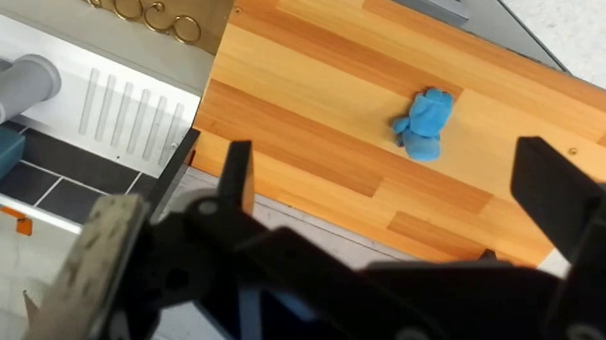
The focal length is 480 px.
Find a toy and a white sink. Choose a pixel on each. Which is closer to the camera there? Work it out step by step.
Toy: at (430, 118), depth ≈ 42.3 cm
White sink: at (77, 22), depth ≈ 51.6 cm
Comparison: 42.3 < 51.6
Answer: toy
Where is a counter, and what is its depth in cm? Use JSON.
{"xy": [306, 56], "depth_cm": 45.1}
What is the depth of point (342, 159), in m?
0.496
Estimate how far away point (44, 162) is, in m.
0.503
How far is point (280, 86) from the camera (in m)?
0.469
